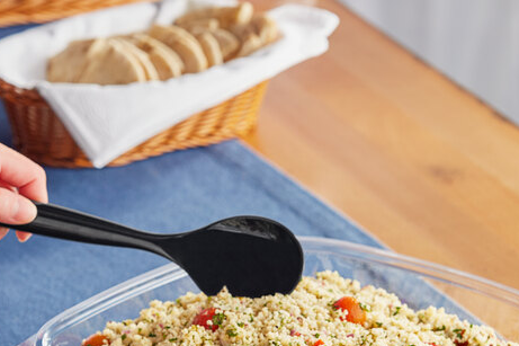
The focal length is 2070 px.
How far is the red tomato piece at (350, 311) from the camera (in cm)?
134.5
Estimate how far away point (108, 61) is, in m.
1.643
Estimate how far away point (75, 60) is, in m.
1.669
